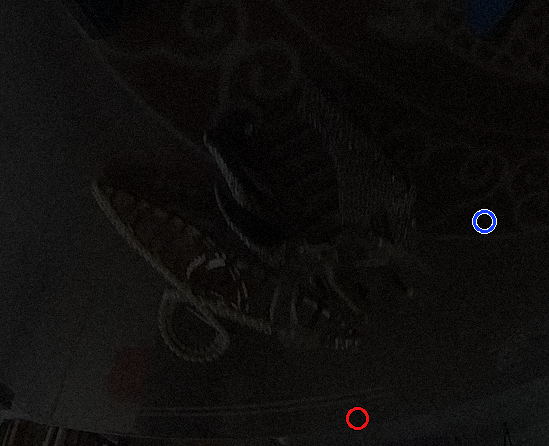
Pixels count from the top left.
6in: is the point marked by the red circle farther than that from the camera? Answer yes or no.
Yes.

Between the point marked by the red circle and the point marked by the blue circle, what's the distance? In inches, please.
Roughly 8.4in.

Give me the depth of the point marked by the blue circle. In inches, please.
Roughly 6.2in.

